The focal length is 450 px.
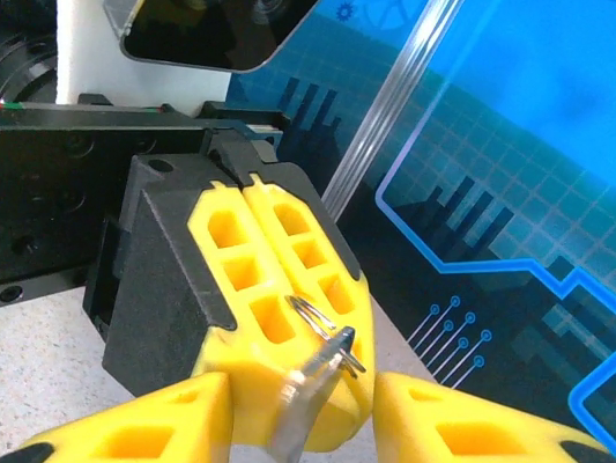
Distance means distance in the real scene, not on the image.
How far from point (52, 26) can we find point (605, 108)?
670 mm

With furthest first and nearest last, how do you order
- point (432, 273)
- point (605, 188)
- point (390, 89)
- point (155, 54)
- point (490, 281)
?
1. point (390, 89)
2. point (432, 273)
3. point (490, 281)
4. point (605, 188)
5. point (155, 54)

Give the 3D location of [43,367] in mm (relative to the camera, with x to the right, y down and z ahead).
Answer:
(-286, 147, 479)

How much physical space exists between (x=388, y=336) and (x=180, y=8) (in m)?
0.781

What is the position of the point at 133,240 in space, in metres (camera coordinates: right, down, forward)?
(-0.040, 0.002, 0.102)

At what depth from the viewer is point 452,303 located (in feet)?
2.502

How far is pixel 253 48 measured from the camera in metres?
0.110

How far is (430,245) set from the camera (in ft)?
2.640

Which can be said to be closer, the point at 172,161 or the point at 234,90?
the point at 172,161

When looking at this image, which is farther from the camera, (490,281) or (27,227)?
(490,281)

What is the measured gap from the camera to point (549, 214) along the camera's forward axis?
65.1 cm

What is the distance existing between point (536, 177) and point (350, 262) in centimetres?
64.0

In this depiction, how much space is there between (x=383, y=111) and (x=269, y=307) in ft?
2.702

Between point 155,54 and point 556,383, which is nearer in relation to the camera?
point 155,54

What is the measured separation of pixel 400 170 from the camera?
870 mm

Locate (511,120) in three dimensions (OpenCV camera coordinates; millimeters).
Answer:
(315, -171, 704)

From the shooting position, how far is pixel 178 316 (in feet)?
0.312

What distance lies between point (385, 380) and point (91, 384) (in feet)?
1.629

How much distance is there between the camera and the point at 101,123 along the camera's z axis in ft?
0.333

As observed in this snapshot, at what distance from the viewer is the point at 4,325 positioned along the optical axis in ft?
1.629

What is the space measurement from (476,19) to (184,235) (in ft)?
2.673

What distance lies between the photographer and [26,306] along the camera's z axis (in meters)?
0.529

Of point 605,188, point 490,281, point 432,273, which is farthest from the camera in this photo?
point 432,273
